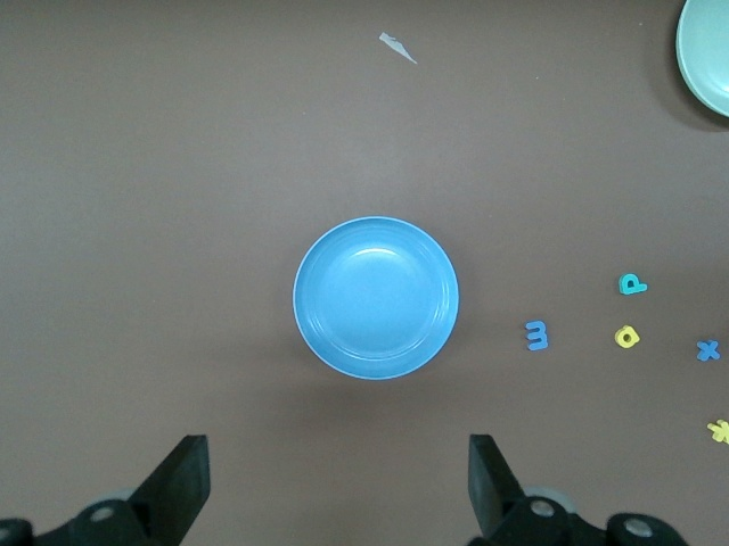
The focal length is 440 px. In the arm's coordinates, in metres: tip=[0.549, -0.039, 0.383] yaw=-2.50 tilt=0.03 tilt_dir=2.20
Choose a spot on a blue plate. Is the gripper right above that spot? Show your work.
Blue plate: pixel (376, 287)
Going straight down, the gripper lands at: (360, 291)
Gap right in the picture ≈ 0.021 m
Gap up in the picture ≈ 0.004 m
Picture right, in the arm's axes = (cos(yaw), sin(yaw)) = (cos(-2.50), sin(-2.50)) = (-0.801, -0.598)
Picture up, in the arm's axes = (-sin(yaw), cos(yaw)) = (0.598, -0.801)
Move = gap right × picture right + gap up × picture up = 0.021 × (-0.801, -0.598) + 0.004 × (0.598, -0.801) = (-0.014, -0.016) m
Target = tip + move = (0.549, -0.039) + (-0.014, -0.016) = (0.535, -0.055) m
Length of the move = √((-0.014)² + (-0.016)²) = 0.021 m
Lined up (within 0.02 m)? 0.021 ≥ 0.02, so no
